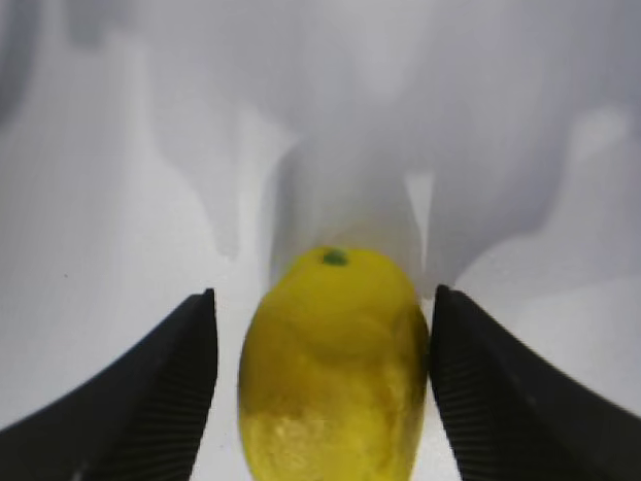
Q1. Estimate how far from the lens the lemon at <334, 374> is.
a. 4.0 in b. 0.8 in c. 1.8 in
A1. a.

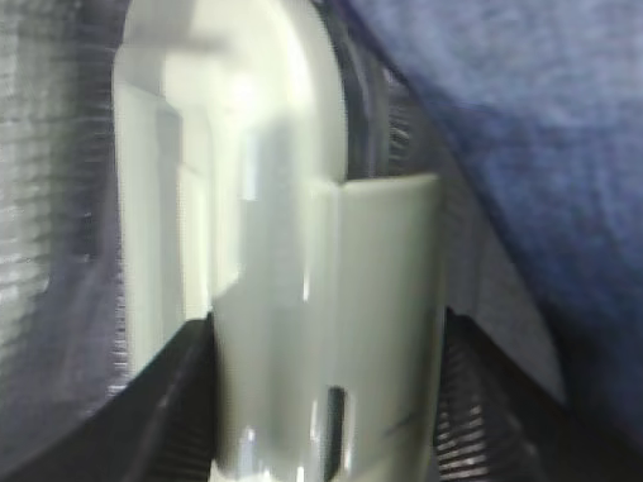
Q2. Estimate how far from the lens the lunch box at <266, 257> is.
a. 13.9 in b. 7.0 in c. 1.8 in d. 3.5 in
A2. d.

